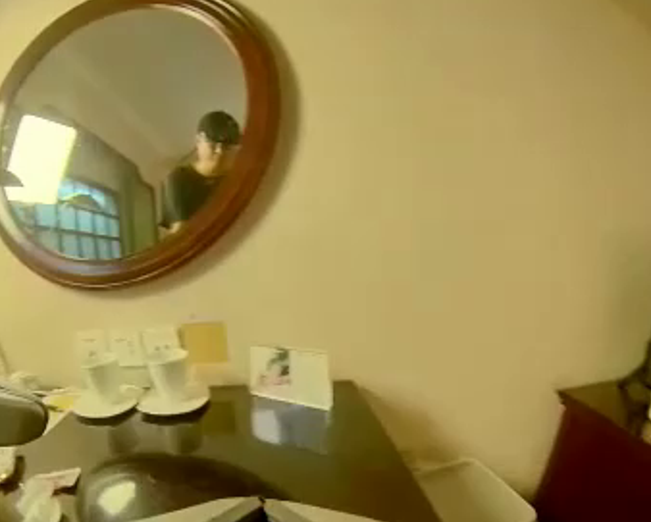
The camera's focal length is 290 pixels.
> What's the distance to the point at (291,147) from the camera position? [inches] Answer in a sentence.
Relative to the camera, the point at (291,147) sits at a depth of 24.5 inches.
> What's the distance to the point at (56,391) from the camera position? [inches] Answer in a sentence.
The point at (56,391) is at a depth of 17.7 inches.
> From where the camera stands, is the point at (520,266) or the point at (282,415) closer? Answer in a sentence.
In this photo, of the point at (520,266) and the point at (282,415), the one closer to the camera is the point at (282,415).
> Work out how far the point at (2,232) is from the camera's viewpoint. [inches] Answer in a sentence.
The distance between the camera and the point at (2,232) comes out to 18.7 inches.
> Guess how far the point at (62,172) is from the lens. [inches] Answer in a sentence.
Measured from the camera, the point at (62,172) is 20.8 inches away.
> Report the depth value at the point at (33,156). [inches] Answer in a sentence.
The camera sees the point at (33,156) at a depth of 20.2 inches.
